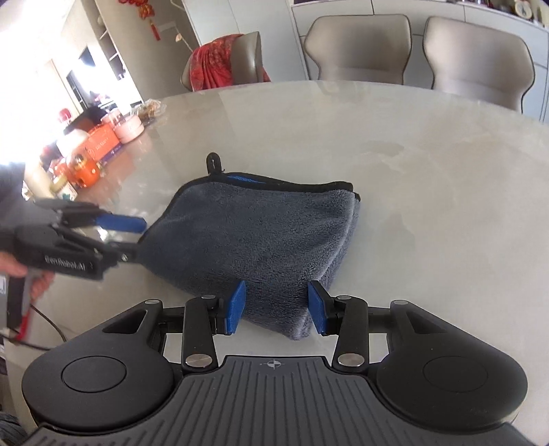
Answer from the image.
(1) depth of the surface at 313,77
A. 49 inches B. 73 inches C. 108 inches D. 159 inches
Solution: A.
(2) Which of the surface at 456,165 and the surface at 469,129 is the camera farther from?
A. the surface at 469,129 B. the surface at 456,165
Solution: A.
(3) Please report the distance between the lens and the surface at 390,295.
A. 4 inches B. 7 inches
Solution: B.
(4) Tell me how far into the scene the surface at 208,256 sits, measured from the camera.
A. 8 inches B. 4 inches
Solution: A.
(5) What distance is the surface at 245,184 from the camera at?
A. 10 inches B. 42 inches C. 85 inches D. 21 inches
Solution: A.
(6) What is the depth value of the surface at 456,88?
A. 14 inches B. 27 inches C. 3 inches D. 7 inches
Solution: B.
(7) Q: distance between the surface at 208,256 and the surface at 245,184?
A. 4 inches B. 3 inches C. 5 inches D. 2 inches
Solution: A.
